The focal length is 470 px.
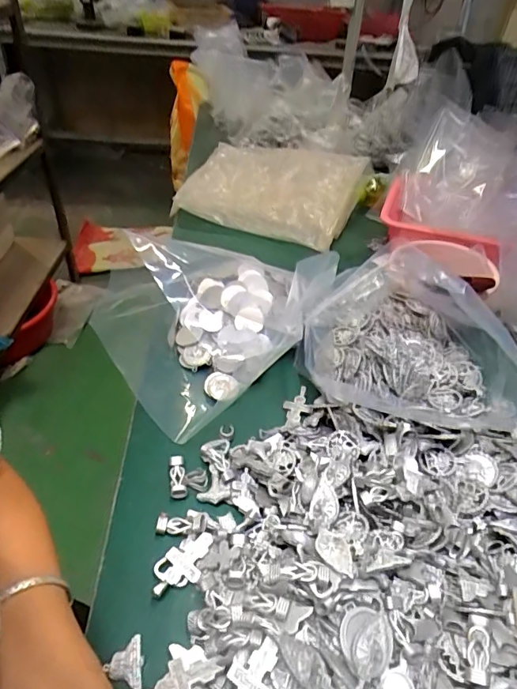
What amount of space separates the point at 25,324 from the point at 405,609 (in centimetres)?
147.4

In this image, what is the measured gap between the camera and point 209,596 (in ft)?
1.238

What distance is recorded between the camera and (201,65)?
52.83 inches

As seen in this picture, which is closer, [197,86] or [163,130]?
[197,86]

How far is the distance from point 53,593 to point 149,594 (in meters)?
0.109

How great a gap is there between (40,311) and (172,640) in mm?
1442

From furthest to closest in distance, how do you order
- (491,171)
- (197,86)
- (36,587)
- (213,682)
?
(197,86) → (491,171) → (213,682) → (36,587)

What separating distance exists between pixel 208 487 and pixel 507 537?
26.7 cm

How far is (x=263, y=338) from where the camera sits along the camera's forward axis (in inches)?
22.78

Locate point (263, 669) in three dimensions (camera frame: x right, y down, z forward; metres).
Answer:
(0.004, 0.224, 0.324)

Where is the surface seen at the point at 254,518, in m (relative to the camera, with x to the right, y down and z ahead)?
(-0.003, 0.161, 0.436)

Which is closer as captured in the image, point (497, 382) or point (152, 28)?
point (497, 382)

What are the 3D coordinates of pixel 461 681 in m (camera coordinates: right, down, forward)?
(0.142, 0.236, 0.330)

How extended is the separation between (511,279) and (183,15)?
212.1 centimetres

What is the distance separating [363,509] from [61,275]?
1842mm

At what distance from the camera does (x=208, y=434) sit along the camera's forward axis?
507 millimetres

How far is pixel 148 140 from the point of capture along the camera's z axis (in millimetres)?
2663

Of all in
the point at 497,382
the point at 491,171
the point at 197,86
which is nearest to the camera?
the point at 497,382

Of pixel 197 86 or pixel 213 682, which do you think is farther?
pixel 197 86

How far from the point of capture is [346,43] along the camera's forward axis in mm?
1687

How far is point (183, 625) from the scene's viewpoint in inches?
14.44

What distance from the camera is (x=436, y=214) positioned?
0.807m

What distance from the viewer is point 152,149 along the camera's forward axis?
254.4cm
